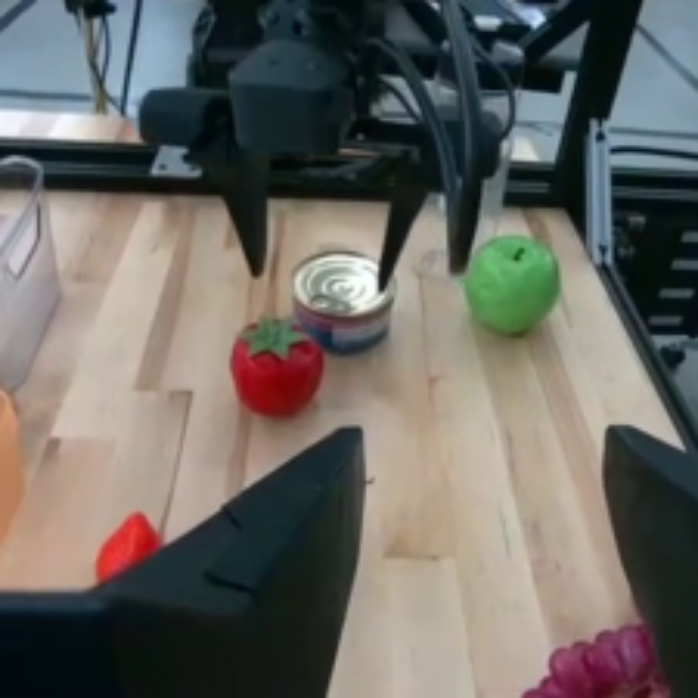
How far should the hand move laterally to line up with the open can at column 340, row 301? Left 80 millimeters
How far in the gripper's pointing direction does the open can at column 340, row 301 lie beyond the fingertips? Approximately 402 millimeters
